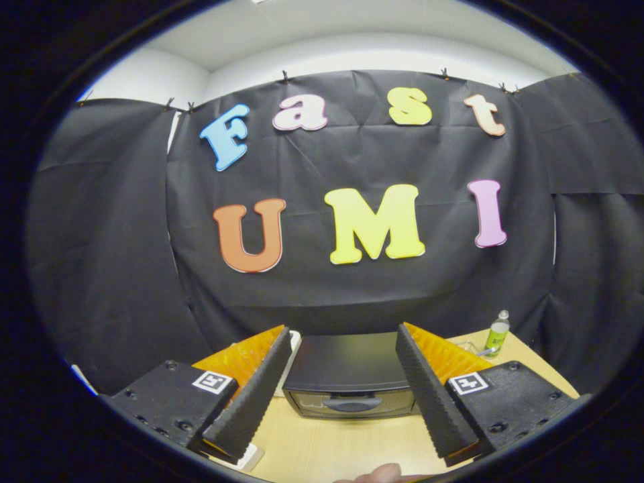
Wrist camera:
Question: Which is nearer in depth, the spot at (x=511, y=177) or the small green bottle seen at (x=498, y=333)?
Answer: small green bottle seen at (x=498, y=333)

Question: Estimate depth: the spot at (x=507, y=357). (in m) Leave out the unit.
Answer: 0.38

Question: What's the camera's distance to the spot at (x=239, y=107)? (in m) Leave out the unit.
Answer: 0.83

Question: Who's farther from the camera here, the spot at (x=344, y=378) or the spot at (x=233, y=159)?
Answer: spot at (x=233, y=159)

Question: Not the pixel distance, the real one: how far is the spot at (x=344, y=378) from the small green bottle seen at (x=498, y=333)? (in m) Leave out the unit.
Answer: 0.46

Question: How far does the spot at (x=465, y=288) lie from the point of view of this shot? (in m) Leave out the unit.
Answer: 0.72

